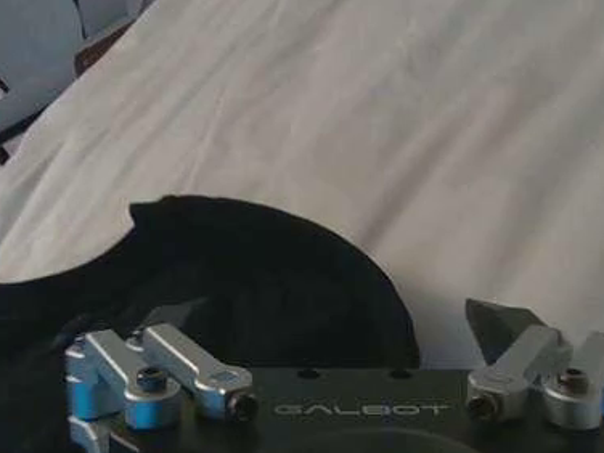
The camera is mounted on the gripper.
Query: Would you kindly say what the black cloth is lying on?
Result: The black cloth is lying on a pale, wrinkled sheet.
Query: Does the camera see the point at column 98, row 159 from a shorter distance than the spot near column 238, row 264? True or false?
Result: false
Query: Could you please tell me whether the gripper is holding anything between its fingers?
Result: No, there is nothing held between the gripper's fingers.
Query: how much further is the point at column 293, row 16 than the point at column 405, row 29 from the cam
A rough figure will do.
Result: By about 18 cm.
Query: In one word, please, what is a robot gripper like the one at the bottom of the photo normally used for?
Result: Grasping
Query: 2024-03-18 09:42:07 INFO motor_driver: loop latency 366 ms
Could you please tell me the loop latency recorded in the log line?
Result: The recorded loop latency is 366 ms.
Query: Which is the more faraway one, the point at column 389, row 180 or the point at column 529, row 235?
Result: That's the point at column 389, row 180.
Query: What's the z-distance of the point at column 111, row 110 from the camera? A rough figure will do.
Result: 75 cm from the camera.
